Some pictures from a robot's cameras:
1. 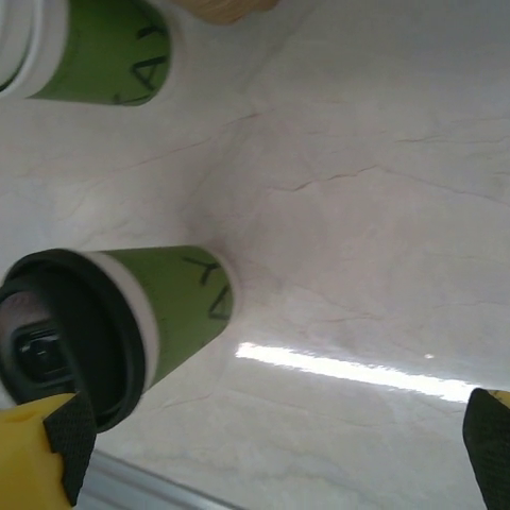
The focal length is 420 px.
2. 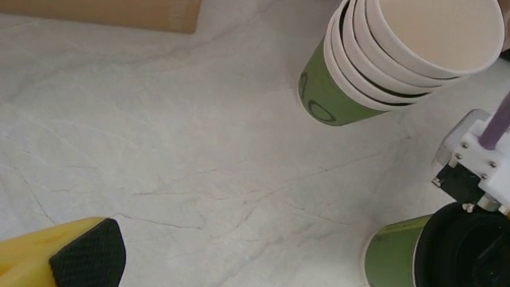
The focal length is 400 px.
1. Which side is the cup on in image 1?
left
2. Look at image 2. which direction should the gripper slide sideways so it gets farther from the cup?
left
